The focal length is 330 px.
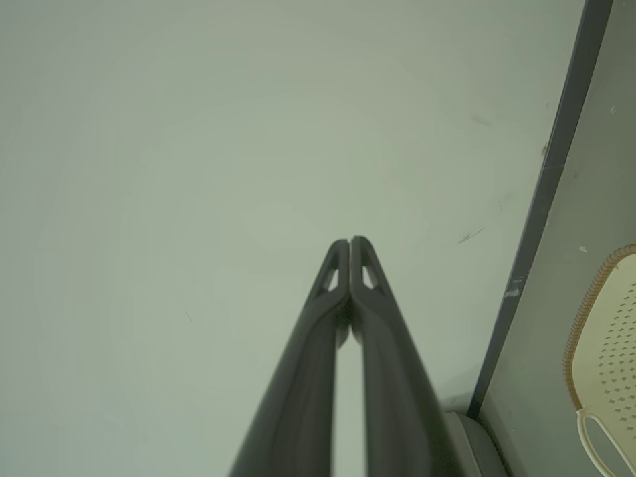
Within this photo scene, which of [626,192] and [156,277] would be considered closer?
[626,192]

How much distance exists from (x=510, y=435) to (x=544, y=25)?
3.365 ft

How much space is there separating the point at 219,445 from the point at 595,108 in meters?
1.347

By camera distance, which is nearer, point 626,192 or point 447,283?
point 626,192

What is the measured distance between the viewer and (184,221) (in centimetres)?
59.2

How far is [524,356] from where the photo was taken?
0.804m

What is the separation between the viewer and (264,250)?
0.649 metres

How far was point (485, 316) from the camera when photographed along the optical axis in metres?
0.844

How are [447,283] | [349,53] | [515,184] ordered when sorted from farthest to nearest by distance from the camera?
[447,283] > [515,184] > [349,53]

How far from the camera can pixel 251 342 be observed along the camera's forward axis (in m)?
0.809

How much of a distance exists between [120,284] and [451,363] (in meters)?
0.887

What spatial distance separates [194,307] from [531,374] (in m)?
0.813

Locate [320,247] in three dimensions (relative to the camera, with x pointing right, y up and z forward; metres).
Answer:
(0.006, -0.017, 0.654)

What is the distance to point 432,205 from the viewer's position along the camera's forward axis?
24.53 inches

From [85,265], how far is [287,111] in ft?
1.544

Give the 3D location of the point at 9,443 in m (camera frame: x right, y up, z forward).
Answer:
(-0.932, -0.617, 0.982)

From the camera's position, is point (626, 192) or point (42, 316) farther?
point (42, 316)

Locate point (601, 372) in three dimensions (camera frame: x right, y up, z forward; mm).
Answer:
(402, -191, 437)

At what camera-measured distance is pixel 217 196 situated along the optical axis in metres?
0.570

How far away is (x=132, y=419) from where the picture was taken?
0.961m

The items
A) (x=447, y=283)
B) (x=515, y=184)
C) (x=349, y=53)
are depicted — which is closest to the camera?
(x=349, y=53)

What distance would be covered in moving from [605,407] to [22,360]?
112.8cm

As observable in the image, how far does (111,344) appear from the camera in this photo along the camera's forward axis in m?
0.761
